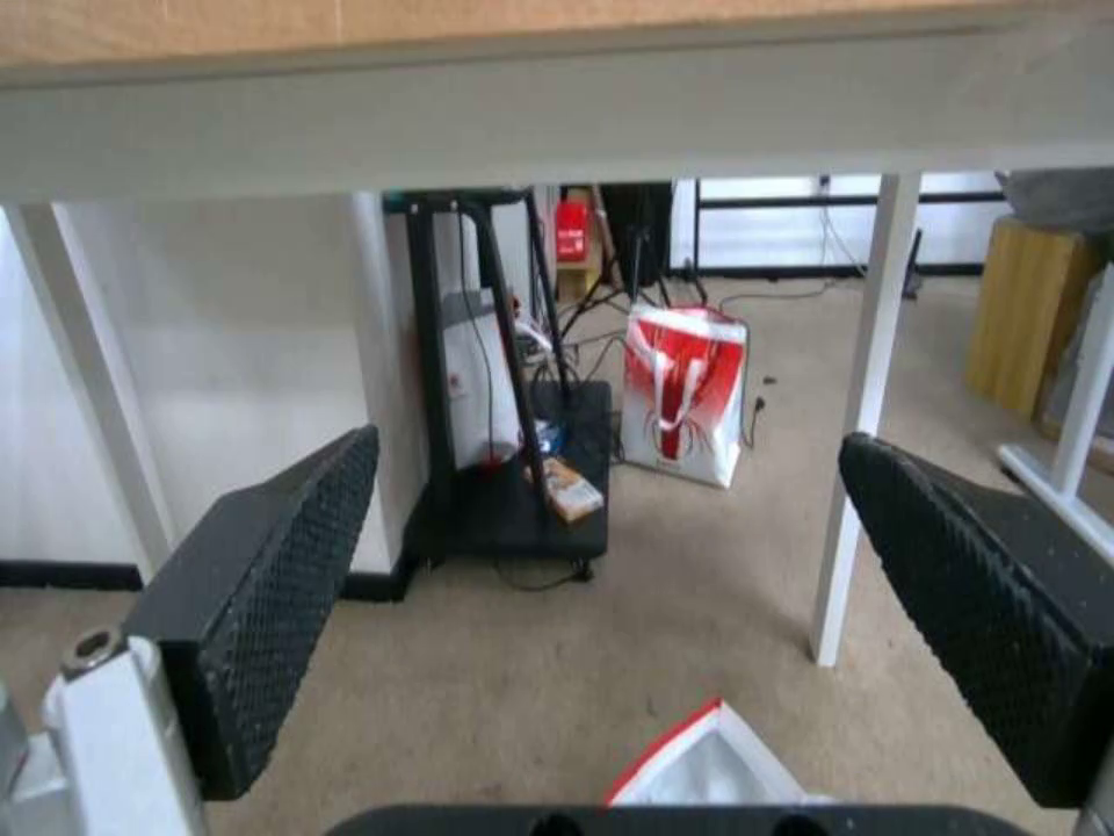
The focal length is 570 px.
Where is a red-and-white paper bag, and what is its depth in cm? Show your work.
Pixel: (686, 352)
Opposite edges: (624, 392), (743, 399)
Apparent span = √((743 - 624)² + (399 - 392)²) = 119 px
Actual span ≈ 28.1 cm
Distance from the camera = focal length · actual span / apparent span = 570 · 28.1 / 119 = 134.6 cm
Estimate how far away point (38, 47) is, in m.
0.19
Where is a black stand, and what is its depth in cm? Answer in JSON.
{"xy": [485, 512], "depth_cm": 116.9}
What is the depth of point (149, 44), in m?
0.19
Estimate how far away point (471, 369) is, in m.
1.16
